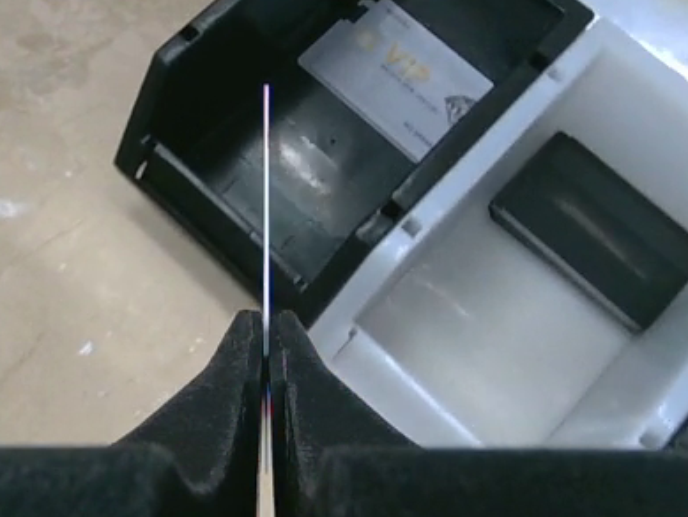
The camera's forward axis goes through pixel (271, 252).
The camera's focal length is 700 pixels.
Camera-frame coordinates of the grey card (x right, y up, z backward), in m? (0.065, 0.090, -0.359)
